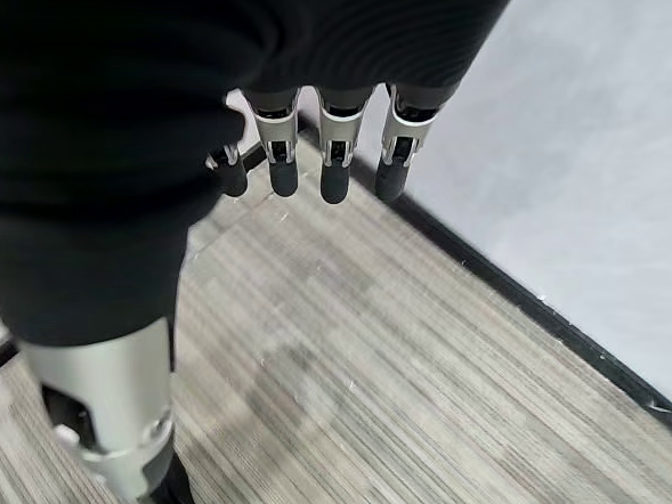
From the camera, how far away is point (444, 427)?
20.60 inches

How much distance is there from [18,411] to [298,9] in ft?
2.288

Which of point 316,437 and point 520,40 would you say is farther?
point 316,437

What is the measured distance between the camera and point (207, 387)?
52.9 centimetres

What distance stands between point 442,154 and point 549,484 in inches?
19.21

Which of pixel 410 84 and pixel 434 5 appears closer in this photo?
pixel 434 5

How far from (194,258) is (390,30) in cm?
61.4

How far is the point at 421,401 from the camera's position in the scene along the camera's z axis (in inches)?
21.12

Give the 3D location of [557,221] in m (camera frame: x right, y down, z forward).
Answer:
(0.285, -0.038, 0.496)

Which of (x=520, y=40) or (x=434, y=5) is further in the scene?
(x=520, y=40)

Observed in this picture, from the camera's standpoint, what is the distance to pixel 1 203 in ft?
0.126

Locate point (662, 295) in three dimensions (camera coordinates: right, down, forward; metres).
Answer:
(0.387, 0.053, 0.456)

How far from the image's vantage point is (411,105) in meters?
0.120

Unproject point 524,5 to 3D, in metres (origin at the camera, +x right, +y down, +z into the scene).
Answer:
(0.180, -0.237, 0.378)

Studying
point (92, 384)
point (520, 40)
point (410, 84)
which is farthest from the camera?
point (520, 40)

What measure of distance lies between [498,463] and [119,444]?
0.575 m

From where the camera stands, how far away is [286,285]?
0.610 m

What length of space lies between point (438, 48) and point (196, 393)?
564mm

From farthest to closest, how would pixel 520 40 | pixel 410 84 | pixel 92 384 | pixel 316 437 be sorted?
pixel 316 437 → pixel 520 40 → pixel 410 84 → pixel 92 384

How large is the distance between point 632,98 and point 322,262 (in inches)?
17.01

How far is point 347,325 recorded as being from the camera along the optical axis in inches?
22.93

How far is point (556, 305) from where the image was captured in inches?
22.97

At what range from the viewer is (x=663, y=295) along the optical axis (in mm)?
454
